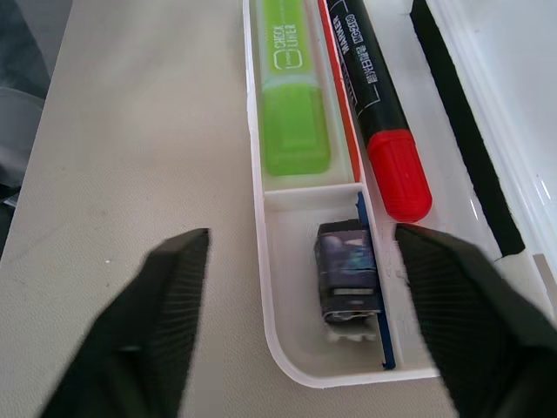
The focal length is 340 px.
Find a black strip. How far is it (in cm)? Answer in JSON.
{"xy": [461, 131], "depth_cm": 14.4}
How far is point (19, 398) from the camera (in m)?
0.109
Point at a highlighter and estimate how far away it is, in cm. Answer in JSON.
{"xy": [292, 97], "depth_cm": 14.2}
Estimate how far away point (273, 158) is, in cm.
13.5
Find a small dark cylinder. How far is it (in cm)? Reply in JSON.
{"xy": [345, 271], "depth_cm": 10.9}
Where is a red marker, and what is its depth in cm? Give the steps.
Location: (383, 112)
Edges: (356, 116), (398, 101)
Span in pixels = √((398 - 356)² + (116 - 101)²) = 45 px
True span ≈ 1.7 cm
Depth = focal length · true span / span in pixels = 340 · 1.7 / 45 = 12.8 cm
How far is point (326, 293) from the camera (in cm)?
10.7
